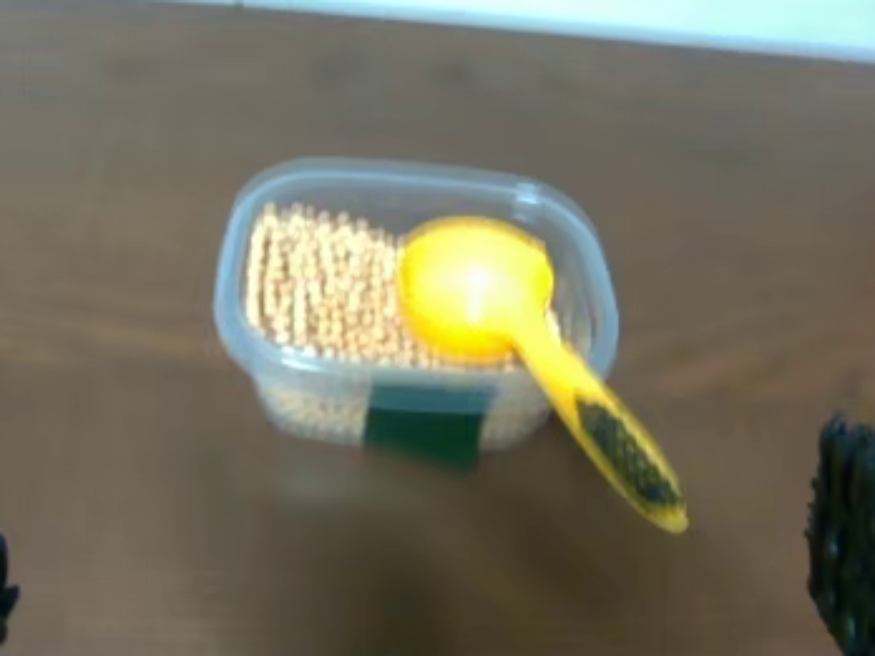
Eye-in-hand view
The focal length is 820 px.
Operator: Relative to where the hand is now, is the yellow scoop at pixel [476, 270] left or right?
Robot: right
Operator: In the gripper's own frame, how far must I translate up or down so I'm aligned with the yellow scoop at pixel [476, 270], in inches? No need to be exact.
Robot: down by 3 in
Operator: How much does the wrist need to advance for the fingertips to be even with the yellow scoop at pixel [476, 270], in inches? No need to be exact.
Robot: 9 in
